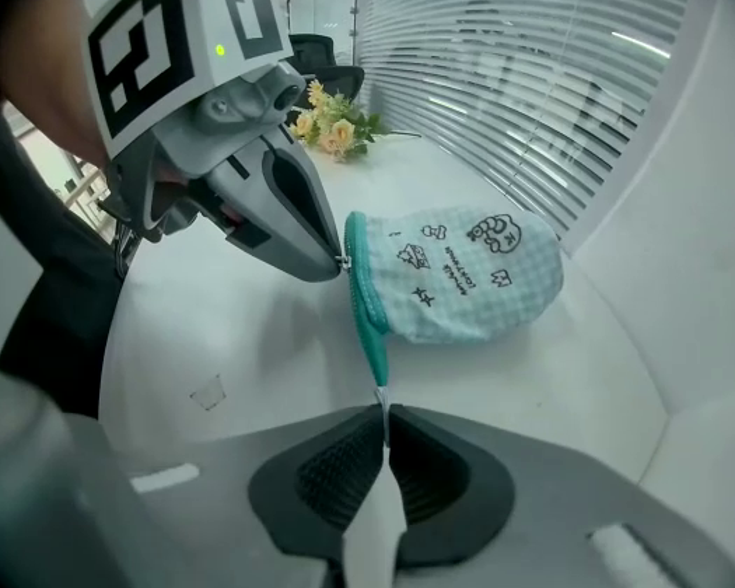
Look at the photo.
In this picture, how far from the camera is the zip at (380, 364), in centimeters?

13.2 centimeters

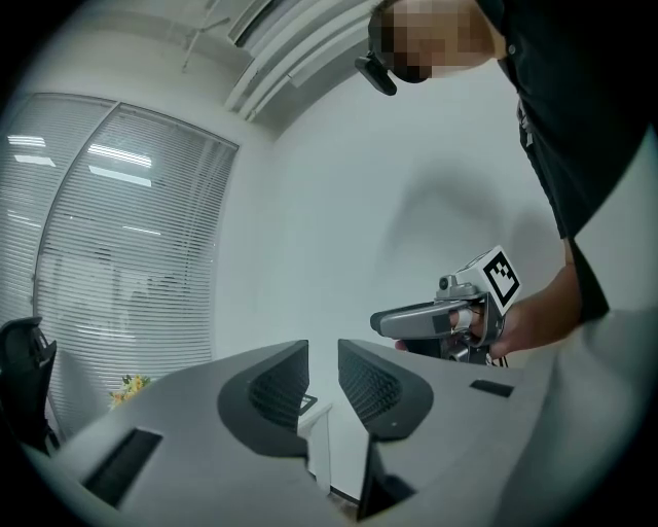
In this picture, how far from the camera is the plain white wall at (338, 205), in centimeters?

68.3 centimeters

